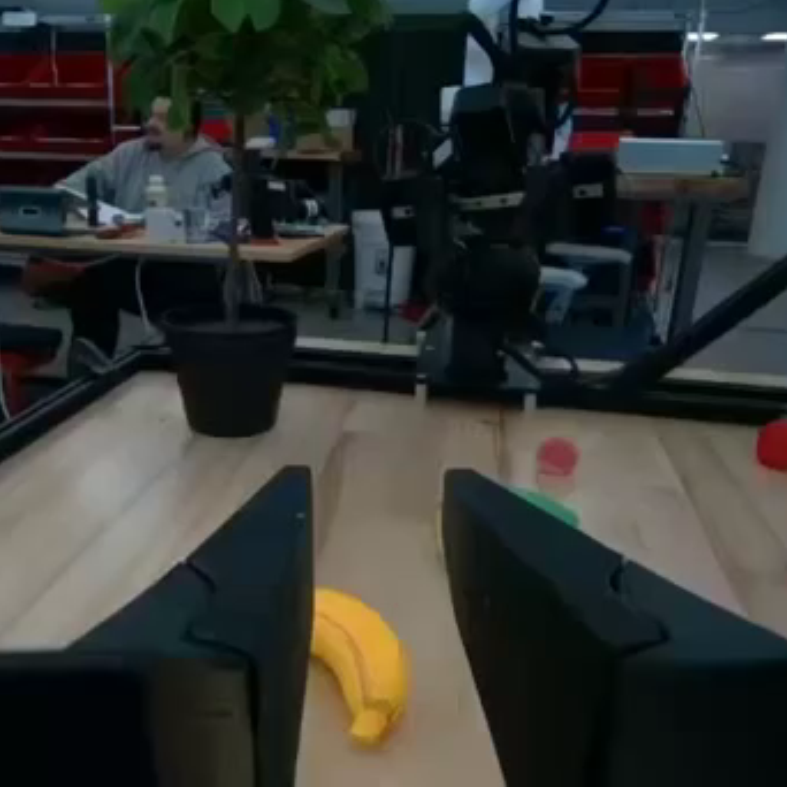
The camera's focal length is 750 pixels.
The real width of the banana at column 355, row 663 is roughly 36 mm.
